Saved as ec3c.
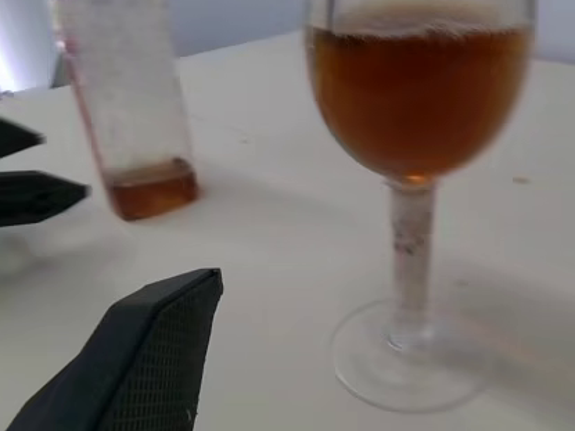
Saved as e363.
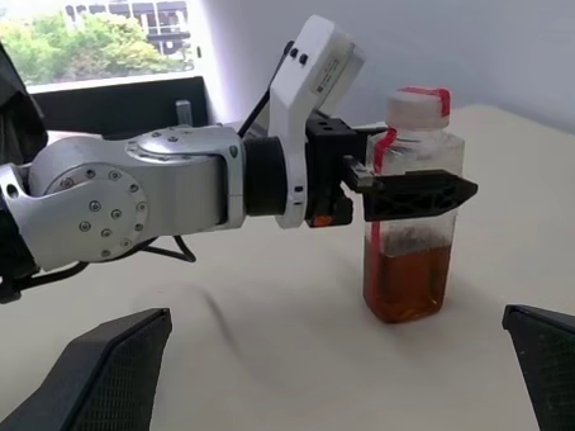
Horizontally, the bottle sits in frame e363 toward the right.
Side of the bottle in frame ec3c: left.
